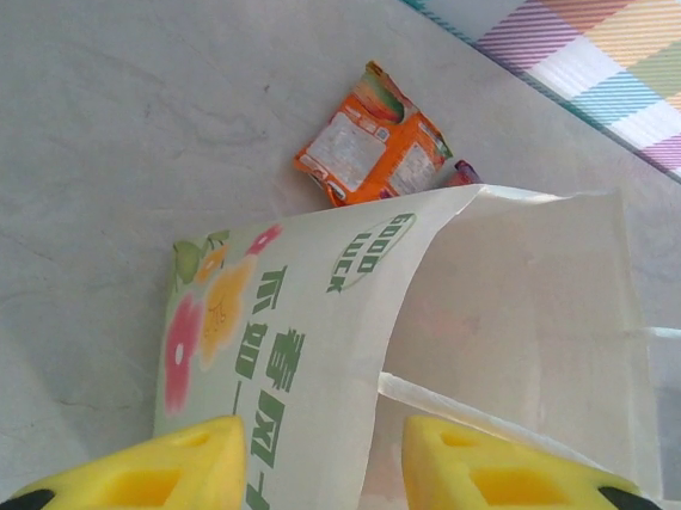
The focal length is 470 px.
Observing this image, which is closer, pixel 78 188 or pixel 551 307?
pixel 551 307

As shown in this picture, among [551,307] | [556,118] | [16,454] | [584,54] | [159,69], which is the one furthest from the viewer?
[556,118]

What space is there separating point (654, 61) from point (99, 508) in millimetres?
742

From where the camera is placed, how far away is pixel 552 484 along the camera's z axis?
0.217ft

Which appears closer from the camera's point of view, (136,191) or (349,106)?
(136,191)

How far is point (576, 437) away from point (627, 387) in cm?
3.0

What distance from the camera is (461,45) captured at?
1.939 ft

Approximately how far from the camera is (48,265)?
322 mm

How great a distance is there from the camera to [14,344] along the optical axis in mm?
304

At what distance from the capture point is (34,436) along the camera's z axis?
0.981ft

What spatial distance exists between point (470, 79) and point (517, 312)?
1.449ft

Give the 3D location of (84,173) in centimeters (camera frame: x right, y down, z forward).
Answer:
(-19.3, -6.1, 34.5)

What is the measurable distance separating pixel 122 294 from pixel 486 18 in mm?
526

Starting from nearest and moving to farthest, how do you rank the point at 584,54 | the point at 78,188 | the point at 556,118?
the point at 78,188
the point at 584,54
the point at 556,118

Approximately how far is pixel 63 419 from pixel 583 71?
702mm

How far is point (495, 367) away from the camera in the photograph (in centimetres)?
23.8

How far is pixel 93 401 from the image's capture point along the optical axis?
1.052 feet

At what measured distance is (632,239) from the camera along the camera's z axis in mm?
703

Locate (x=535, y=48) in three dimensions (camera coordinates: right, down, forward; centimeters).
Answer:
(25.0, -26.5, 61.2)

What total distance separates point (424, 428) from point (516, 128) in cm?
60.4

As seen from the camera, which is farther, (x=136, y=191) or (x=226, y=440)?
(x=136, y=191)

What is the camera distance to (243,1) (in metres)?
0.444

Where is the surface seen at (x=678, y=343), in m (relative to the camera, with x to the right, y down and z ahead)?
(0.502, 0.132, 0.711)
